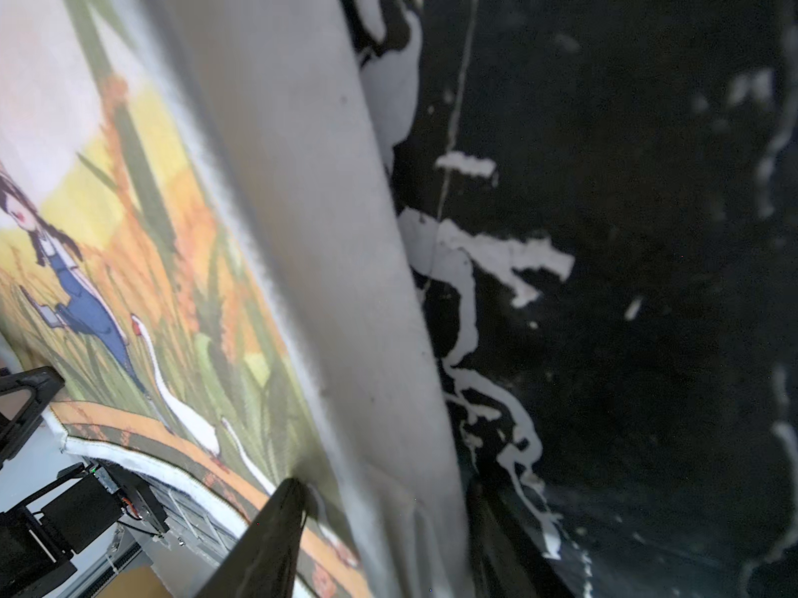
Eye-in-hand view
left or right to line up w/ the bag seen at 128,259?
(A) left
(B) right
A
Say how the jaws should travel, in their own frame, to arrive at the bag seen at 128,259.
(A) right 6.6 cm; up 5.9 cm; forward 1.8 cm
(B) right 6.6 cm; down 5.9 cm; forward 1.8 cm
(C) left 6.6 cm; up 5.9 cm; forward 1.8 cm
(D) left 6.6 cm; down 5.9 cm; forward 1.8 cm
C
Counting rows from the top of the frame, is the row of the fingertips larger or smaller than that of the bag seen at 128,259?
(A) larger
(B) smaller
A
